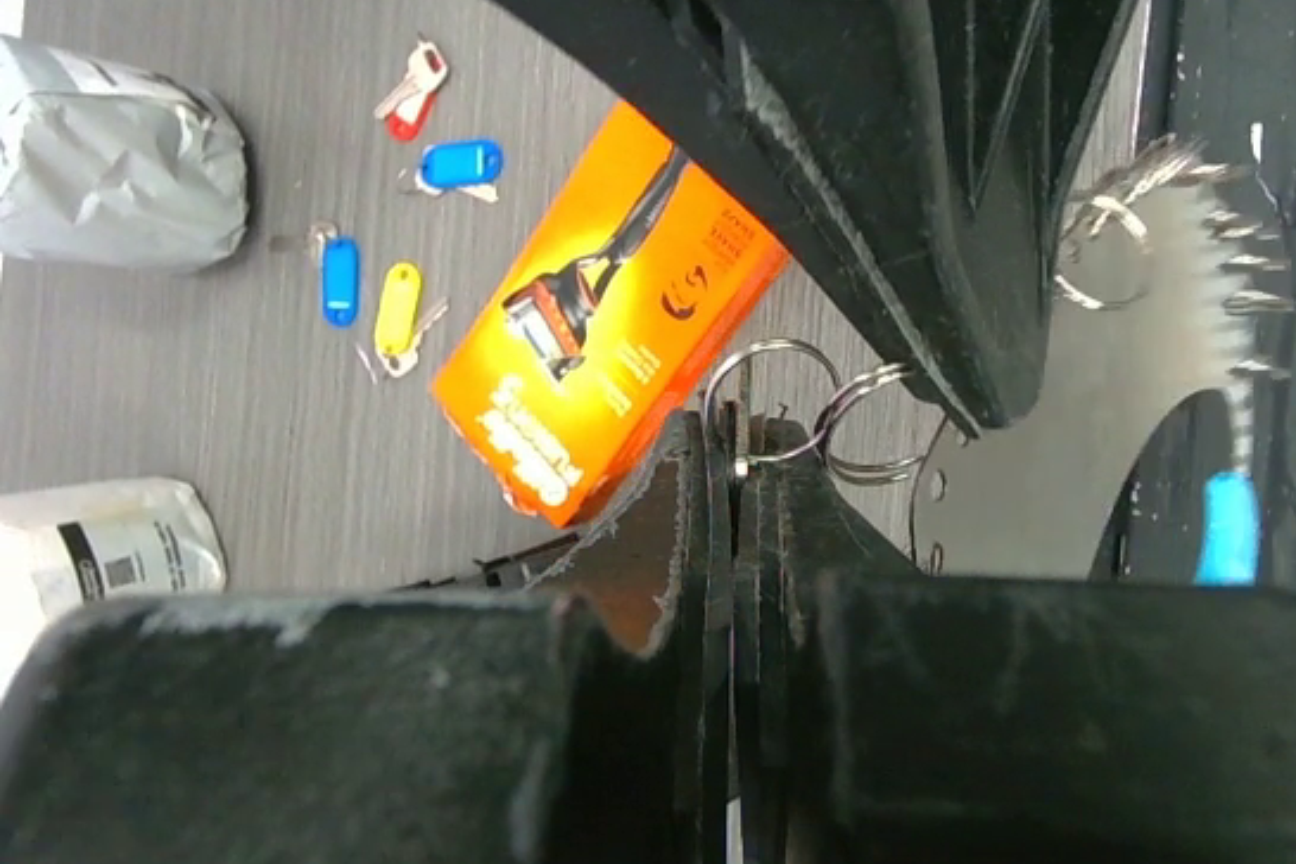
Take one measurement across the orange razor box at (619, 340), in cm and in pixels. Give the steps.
Physical size ≈ 10.3 cm
Opposite edges: (515, 264), (689, 392)
Size in the image = √((689 - 515)² + (392 - 264)²) = 216 px
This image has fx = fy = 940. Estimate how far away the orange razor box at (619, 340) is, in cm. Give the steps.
Depth = focal length · physical size / size in the image = 940 · 10.3 / 216 = 44.8 cm
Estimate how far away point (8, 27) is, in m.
0.618
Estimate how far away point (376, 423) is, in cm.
49.4
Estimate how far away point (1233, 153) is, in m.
0.345
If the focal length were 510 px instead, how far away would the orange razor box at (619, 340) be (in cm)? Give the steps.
Depth = focal length · physical size / size in the image = 510 · 10.3 / 216 = 24.3 cm
